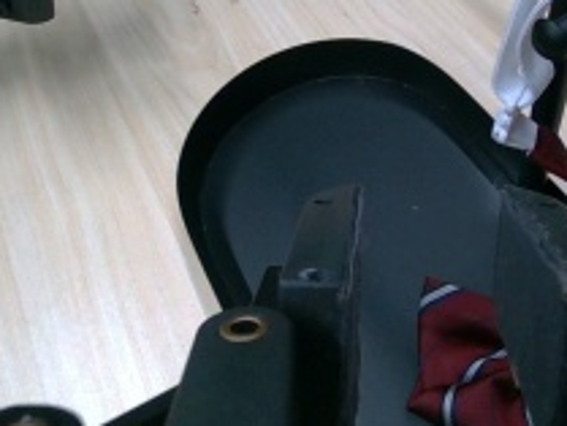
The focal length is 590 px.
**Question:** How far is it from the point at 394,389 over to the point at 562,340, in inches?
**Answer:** 7.7 in.

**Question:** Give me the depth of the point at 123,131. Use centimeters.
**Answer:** 37.3 cm.

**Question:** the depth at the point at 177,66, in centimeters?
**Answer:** 39.2 cm.

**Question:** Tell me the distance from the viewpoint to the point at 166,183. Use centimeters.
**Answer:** 34.4 cm.

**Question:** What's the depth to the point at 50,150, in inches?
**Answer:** 14.8 in.

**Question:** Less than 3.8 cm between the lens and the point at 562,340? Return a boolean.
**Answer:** False

